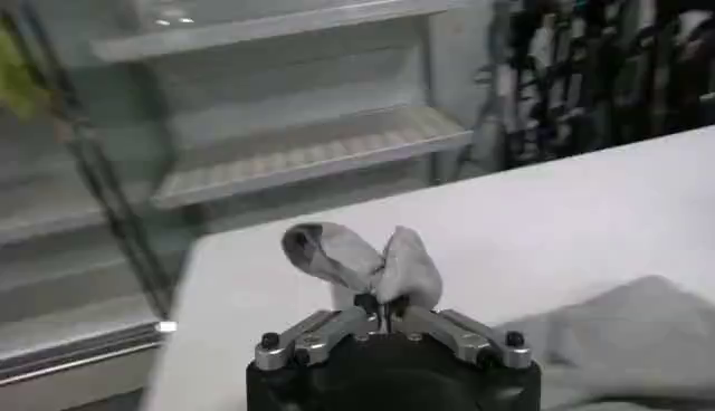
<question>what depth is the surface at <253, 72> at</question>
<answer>The surface at <253, 72> sits about 1.22 m away.</answer>
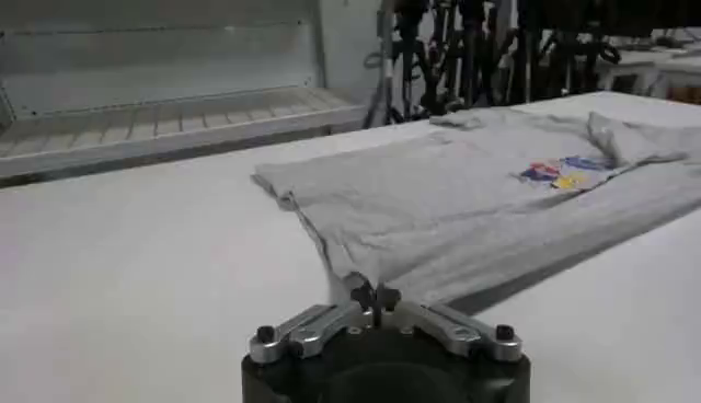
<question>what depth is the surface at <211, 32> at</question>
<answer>The surface at <211, 32> sits about 1.12 m away.</answer>
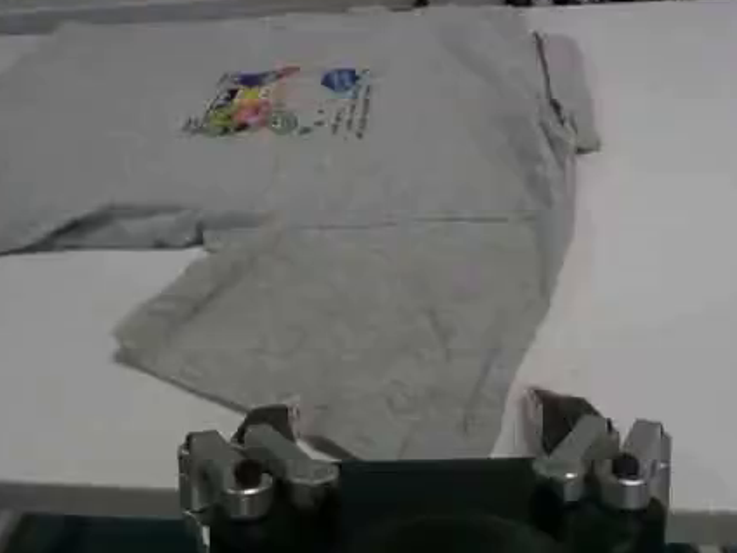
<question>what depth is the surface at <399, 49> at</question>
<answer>The surface at <399, 49> sits about 0.48 m away.</answer>
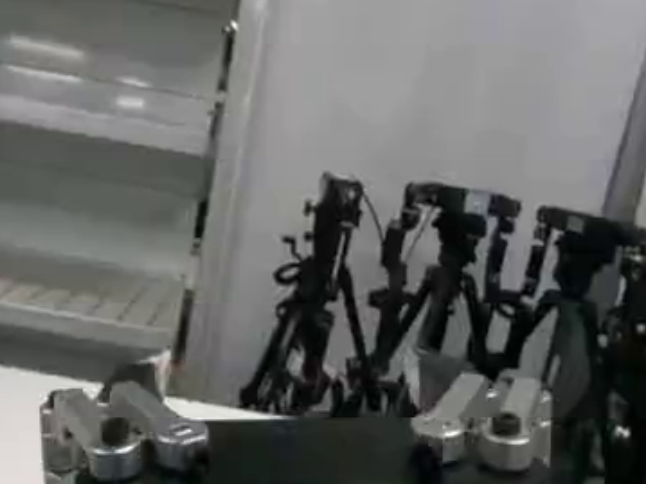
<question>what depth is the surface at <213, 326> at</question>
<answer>The surface at <213, 326> sits about 1.53 m away.</answer>
